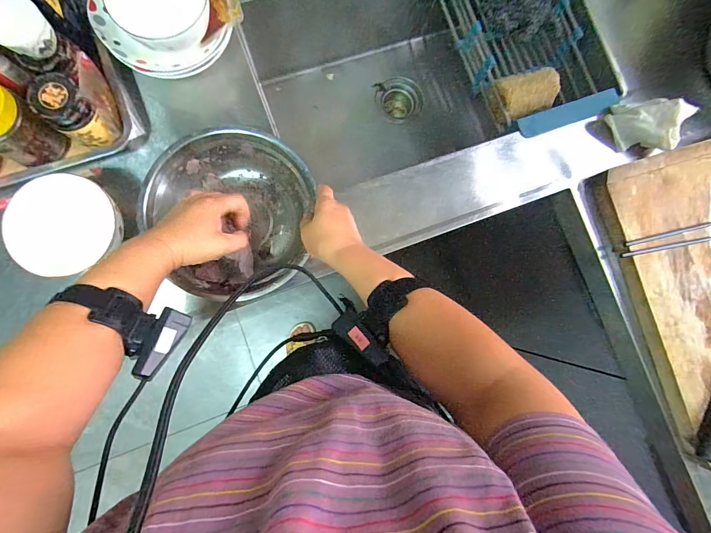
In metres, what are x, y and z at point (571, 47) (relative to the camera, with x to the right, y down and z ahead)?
(0.407, -0.413, 0.657)

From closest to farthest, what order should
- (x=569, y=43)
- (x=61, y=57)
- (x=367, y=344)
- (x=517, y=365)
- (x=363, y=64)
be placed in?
1. (x=517, y=365)
2. (x=367, y=344)
3. (x=61, y=57)
4. (x=569, y=43)
5. (x=363, y=64)

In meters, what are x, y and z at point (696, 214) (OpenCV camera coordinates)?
(0.567, -0.086, 0.578)

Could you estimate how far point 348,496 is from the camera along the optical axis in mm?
187

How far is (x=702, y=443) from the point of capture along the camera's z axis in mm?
551

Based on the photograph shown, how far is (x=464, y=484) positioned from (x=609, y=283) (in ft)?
1.83

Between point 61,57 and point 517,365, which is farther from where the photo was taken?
point 61,57

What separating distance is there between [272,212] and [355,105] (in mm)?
427

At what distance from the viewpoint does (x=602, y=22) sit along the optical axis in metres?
0.77

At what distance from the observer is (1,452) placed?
8.72 inches

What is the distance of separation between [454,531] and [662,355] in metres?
0.61

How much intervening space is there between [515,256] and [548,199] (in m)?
0.15

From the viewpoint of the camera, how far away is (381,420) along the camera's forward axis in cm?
24.2

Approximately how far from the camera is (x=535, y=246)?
704 millimetres

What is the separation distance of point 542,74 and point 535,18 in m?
0.14

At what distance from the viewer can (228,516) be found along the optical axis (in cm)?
17.9

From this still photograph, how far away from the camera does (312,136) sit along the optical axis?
834 mm

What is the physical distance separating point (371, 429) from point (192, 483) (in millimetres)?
110

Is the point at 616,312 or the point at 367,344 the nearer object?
the point at 367,344

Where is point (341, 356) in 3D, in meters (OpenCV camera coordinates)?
(-0.015, 0.096, 0.374)

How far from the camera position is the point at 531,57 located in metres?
0.69

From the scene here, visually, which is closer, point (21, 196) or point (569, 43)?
point (21, 196)

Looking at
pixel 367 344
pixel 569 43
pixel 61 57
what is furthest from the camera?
pixel 569 43
